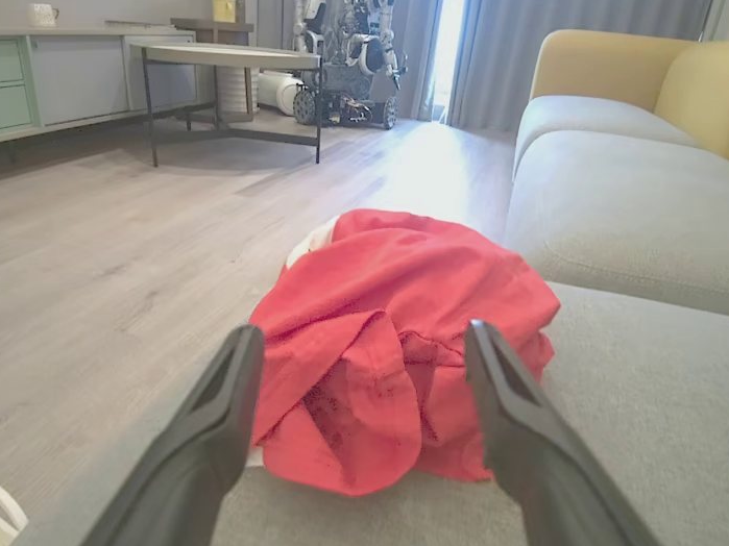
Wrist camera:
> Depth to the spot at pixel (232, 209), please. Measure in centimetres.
171.5
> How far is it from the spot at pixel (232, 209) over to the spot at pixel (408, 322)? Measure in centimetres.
153.7
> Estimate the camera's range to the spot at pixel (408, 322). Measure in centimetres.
27.0
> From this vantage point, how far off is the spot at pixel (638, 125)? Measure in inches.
70.1
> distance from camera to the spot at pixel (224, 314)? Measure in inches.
44.0
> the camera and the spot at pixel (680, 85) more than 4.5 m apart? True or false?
False.
